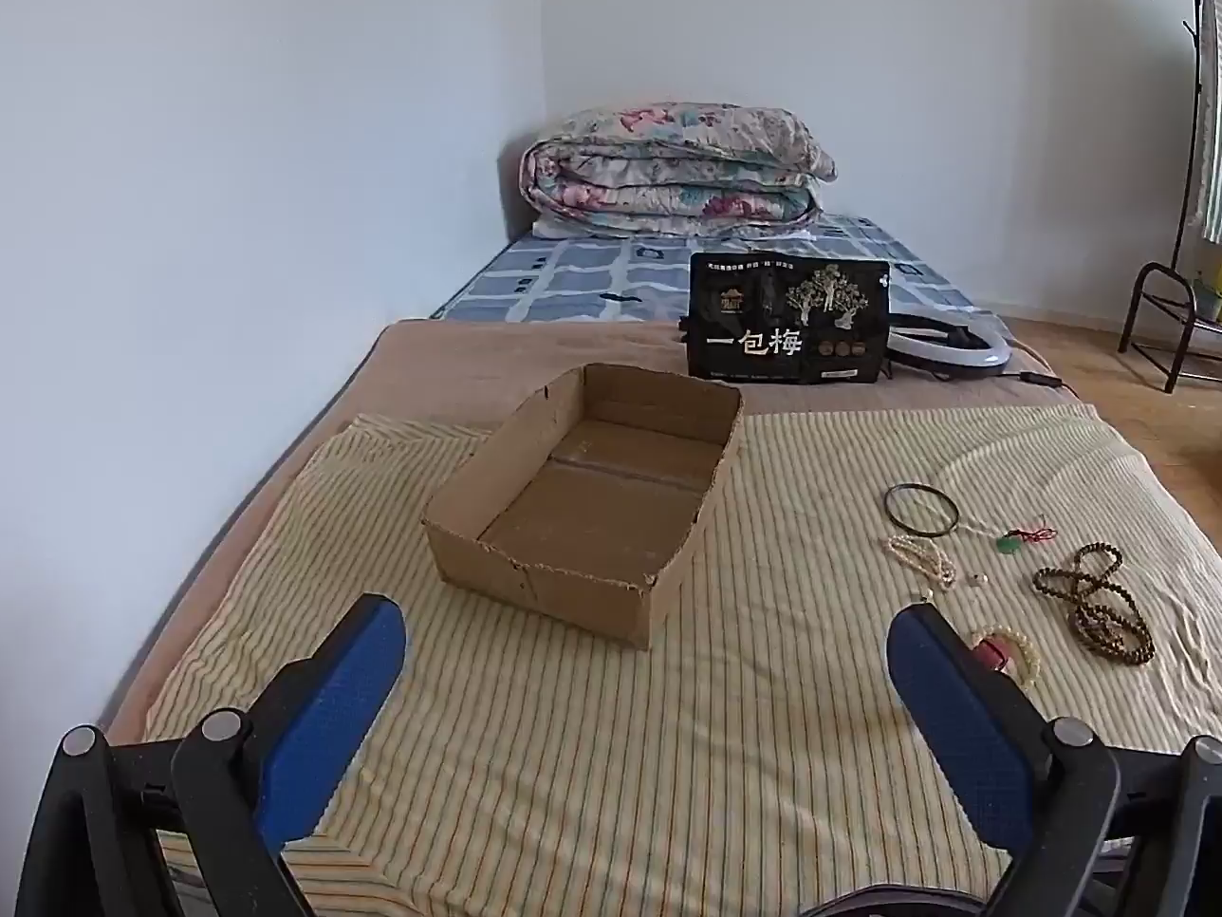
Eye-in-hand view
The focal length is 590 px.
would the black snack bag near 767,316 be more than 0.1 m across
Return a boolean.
true
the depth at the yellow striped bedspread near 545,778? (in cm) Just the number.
27.7
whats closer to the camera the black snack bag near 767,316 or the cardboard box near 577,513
cardboard box
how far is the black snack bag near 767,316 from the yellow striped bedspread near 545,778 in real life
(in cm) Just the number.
52.2
